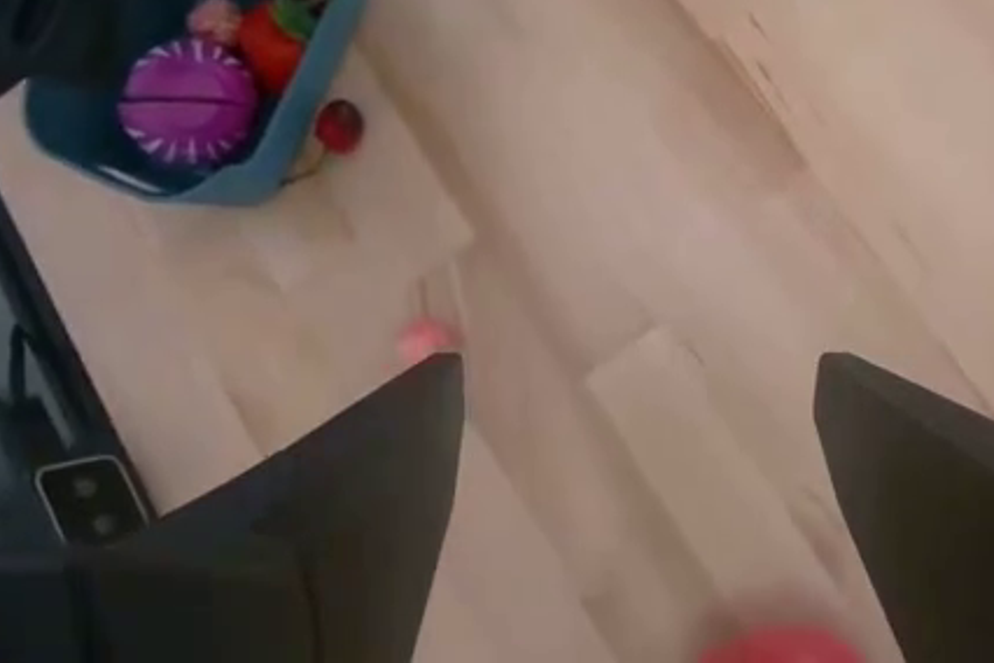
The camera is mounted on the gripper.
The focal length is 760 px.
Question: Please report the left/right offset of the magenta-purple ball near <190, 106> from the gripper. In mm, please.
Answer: left 183 millimetres

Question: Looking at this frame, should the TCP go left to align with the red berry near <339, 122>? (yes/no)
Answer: yes

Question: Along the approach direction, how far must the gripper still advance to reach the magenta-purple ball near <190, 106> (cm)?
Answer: about 23.5 centimetres

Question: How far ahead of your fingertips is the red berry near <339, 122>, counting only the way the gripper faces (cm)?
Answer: about 24.9 centimetres

